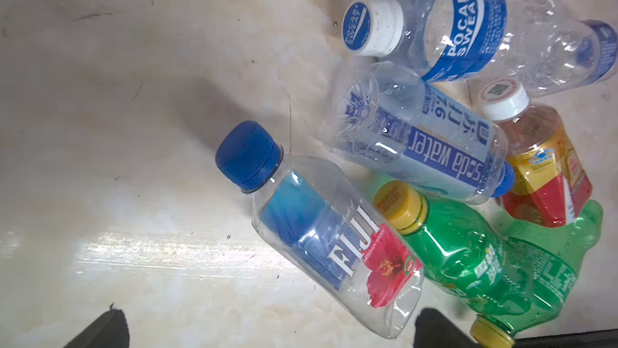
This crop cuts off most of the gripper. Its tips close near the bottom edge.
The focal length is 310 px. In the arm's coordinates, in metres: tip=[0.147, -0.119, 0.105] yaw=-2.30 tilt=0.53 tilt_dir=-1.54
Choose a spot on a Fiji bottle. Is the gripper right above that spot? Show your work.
Fiji bottle: at (327, 244)
Going straight down, the gripper lands at: (199, 227)
Gap right in the image ~ 0.056 m
Gap up in the image ~ 0.000 m
Image right, in the arm's axes = (cos(yaw), sin(yaw)) = (cos(-2.30), sin(-2.30)) = (-0.666, -0.746)
Image up, in the arm's axes = (-sin(yaw), cos(yaw)) = (0.746, -0.666)
Move = gap right * image right + gap up * image up = 0.056 * (-0.666, -0.746) + 0.000 * (0.746, -0.666) = (-0.037, -0.042) m
Goal = tip + move = (0.147, -0.119) + (-0.037, -0.042) = (0.110, -0.161) m
Distance to move = sqrt((-0.037)**2 + (-0.042)**2) = 0.056 m
Lined up (within 0.02 m)? 0.056 >= 0.02, so no
